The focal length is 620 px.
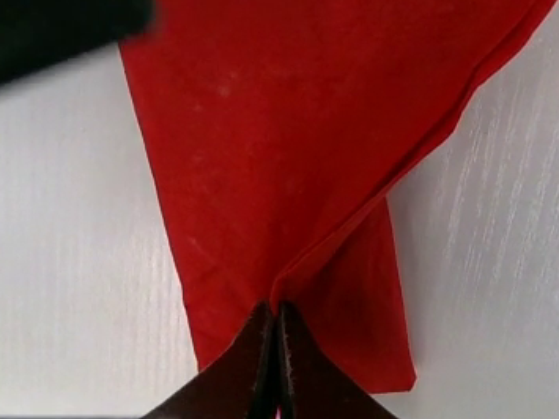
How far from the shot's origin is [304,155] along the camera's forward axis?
14.6 cm

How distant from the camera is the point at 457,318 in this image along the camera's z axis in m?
0.146

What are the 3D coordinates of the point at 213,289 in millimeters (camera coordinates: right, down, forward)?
(-17, 21, 159)

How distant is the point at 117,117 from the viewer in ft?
0.544

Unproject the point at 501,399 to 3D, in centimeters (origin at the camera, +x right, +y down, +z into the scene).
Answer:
(5.3, 4.6, 14.5)

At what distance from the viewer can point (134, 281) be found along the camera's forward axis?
172 mm

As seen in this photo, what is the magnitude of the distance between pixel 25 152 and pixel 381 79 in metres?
0.103

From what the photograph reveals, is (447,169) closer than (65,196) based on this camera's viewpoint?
Yes

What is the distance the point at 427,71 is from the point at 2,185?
0.125m

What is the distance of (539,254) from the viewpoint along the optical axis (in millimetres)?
137

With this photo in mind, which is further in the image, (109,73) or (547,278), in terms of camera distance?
(109,73)

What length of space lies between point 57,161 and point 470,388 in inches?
4.94

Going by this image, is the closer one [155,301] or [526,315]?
[526,315]

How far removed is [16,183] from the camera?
18.0cm

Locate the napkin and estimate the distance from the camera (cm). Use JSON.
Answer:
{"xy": [315, 90], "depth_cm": 14.3}

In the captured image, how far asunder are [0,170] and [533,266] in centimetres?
14.7

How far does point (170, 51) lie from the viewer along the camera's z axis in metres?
0.150

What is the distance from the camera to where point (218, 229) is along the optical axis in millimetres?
155
